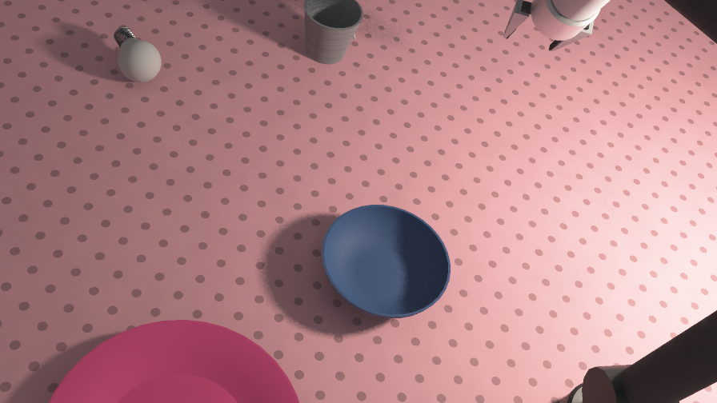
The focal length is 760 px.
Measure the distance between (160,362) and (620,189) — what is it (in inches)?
27.46

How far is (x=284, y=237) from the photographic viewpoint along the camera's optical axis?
0.954 meters

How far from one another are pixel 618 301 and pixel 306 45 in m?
0.574

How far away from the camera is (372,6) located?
1.261 metres

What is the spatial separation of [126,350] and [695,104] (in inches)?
38.99

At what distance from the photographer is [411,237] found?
38.21 inches

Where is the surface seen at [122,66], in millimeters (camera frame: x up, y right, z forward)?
(181, -316, 1024)

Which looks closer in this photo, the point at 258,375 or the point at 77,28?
the point at 258,375

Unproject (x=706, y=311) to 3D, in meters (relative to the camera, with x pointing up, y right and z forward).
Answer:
(-0.147, 0.464, 1.019)

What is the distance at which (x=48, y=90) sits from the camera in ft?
3.340

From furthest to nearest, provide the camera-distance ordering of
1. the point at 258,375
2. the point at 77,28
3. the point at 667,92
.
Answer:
the point at 667,92 > the point at 77,28 > the point at 258,375

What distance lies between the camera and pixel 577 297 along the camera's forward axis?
990mm

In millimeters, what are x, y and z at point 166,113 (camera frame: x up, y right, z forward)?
(119, -260, 1035)

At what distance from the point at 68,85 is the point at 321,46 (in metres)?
0.356

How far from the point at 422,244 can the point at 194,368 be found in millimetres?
321

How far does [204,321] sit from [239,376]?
71 millimetres

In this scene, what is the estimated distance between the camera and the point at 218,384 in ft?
2.689

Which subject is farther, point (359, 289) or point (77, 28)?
point (77, 28)

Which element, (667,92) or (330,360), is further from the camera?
(667,92)

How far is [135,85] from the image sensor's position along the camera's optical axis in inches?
41.49

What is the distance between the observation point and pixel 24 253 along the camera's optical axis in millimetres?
870

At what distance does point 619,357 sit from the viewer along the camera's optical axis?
3.108 ft

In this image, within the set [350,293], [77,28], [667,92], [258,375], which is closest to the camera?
[258,375]
